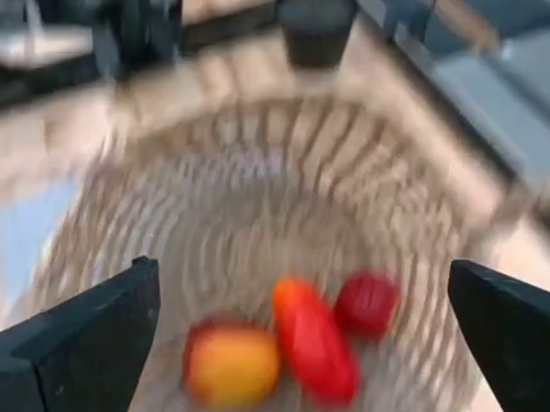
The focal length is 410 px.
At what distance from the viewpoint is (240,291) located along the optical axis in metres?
0.430

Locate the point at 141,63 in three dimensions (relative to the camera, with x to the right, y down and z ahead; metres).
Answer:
(-0.207, -0.221, 0.636)

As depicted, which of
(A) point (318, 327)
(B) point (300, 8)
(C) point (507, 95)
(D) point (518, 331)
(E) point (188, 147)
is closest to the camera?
(D) point (518, 331)

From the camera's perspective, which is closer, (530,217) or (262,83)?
(530,217)

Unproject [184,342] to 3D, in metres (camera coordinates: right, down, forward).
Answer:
(-0.089, 0.134, 0.407)

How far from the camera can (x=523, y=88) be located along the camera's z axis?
5.851 feet

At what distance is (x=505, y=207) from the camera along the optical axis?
1.597 ft

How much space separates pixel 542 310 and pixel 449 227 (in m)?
0.294

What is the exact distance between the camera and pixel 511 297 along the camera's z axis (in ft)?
0.279

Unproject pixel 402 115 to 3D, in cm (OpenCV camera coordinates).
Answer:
(17.4, -12.3, 56.4)

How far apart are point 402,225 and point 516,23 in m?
2.130

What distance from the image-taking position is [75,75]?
2.022 feet

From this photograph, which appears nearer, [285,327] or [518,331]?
[518,331]

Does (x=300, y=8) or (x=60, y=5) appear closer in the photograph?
(x=60, y=5)

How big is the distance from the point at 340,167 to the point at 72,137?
37.7 centimetres

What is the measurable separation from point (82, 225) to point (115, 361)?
22.5 cm

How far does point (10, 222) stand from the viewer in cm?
50.5

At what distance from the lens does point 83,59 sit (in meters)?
0.639

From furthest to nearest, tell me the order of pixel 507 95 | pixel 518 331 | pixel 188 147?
pixel 507 95
pixel 188 147
pixel 518 331

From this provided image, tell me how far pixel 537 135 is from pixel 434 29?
0.735 metres

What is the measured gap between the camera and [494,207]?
488 millimetres

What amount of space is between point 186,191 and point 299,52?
0.854 feet

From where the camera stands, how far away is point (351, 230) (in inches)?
18.00
